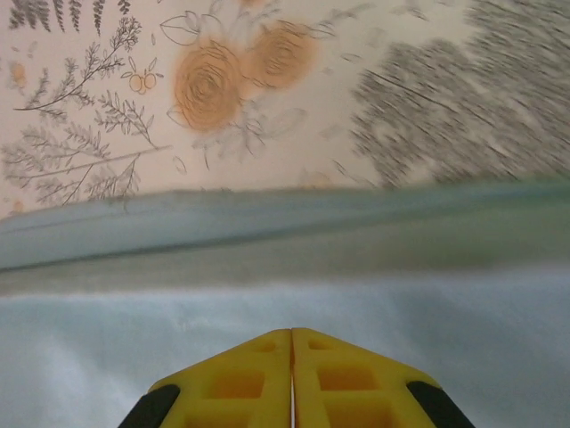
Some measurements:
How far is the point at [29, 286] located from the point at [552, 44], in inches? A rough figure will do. About 13 in.
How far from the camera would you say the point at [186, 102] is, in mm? About 183 mm.
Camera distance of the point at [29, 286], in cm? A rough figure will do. About 25 cm.
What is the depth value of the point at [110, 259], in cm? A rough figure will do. About 22 cm.
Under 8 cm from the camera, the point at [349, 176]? No.
